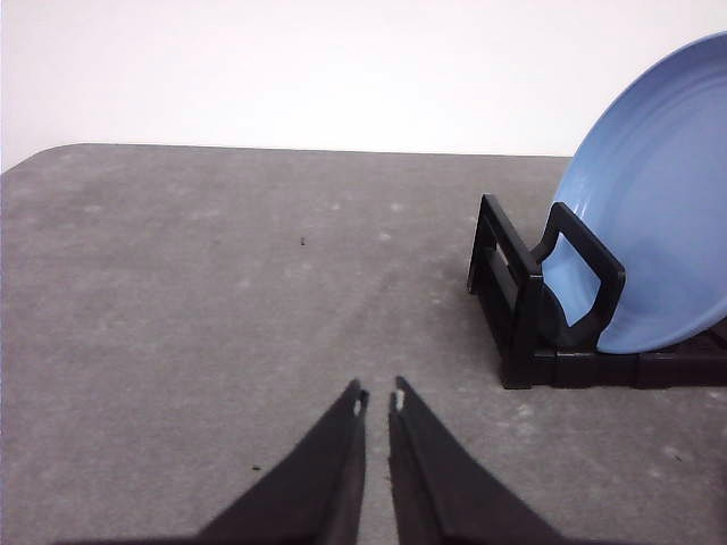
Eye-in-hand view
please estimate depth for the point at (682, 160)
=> About 33.2 cm.
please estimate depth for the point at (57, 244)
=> About 44.8 cm.
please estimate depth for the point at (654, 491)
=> About 25.3 cm.
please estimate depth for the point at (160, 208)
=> About 52.5 cm.
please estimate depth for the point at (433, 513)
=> About 7.3 cm.
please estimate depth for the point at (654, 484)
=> About 25.7 cm.
